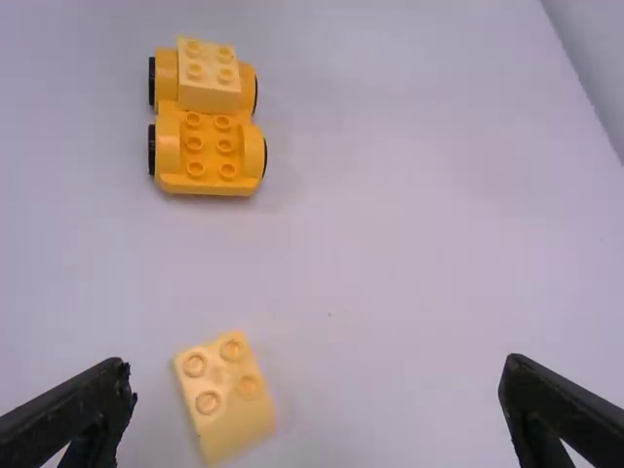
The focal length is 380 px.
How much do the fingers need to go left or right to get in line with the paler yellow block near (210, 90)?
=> Left 5.6 centimetres
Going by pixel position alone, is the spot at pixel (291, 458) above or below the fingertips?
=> Below
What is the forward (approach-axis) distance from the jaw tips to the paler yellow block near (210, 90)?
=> 14.3 centimetres
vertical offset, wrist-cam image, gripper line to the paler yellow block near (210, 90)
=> Up 5.6 centimetres
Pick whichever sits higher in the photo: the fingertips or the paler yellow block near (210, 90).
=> The paler yellow block near (210, 90)
